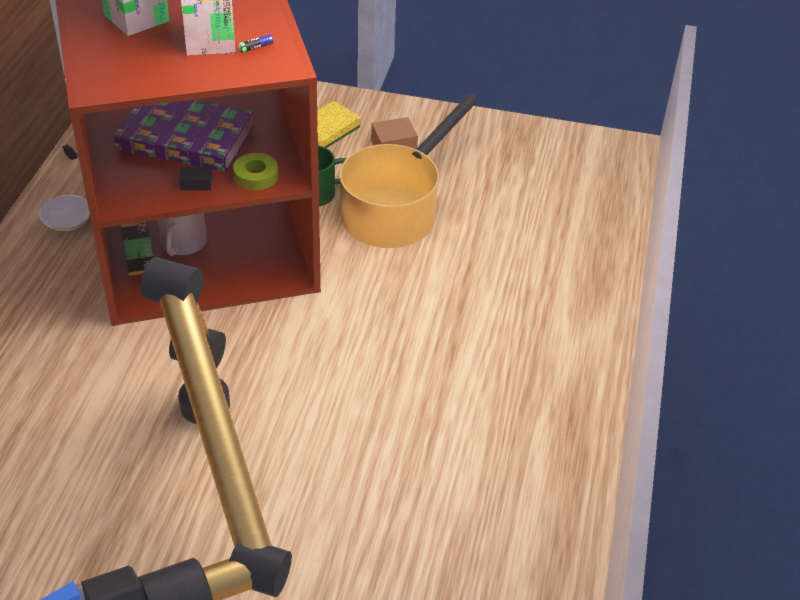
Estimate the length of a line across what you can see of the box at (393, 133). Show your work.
Real size ≈ 8.1 cm
Edge pixels: (371, 133), (415, 133)
Apparent size = 415 - 371 = 44 px
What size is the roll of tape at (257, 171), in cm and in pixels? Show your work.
Real size ≈ 6.5 cm
Edge pixels: (234, 171), (277, 171)
Apparent size = 277 - 234 = 43 px
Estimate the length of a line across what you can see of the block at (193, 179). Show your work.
Real size ≈ 4.8 cm
Edge pixels: (179, 179), (211, 179)
Apparent size = 211 - 179 = 32 px
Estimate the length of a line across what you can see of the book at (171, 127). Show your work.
Real size ≈ 18.8 cm
Edge pixels: (127, 119), (243, 142)
Apparent size = sqrt((243 - 127)^2 + (142 - 119)^2) = 118 px
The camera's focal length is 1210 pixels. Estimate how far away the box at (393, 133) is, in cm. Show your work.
Distance from the camera = focal length * real size / apparent size = 1210 * 8.1 / 44 = 222.8 cm
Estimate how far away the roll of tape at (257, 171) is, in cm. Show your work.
Distance from the camera = focal length * real size / apparent size = 1210 * 6.5 / 43 = 182.9 cm
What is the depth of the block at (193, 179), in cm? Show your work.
Distance from the camera = focal length * real size / apparent size = 1210 * 4.8 / 32 = 181.5 cm
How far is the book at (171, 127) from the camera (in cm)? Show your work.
Distance from the camera = focal length * real size / apparent size = 1210 * 18.8 / 118 = 192.8 cm
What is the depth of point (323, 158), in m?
2.153
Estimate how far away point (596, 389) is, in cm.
185.5
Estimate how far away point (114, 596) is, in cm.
135.4
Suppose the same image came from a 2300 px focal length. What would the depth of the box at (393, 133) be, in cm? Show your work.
Distance from the camera = focal length * real size / apparent size = 2300 * 8.1 / 44 = 423.4 cm
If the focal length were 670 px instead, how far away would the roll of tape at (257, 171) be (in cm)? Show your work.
Distance from the camera = focal length * real size / apparent size = 670 * 6.5 / 43 = 101.3 cm
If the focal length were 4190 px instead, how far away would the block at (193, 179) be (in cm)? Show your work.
Distance from the camera = focal length * real size / apparent size = 4190 * 4.8 / 32 = 628.5 cm
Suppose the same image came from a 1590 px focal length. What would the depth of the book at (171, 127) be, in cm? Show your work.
Distance from the camera = focal length * real size / apparent size = 1590 * 18.8 / 118 = 253.3 cm
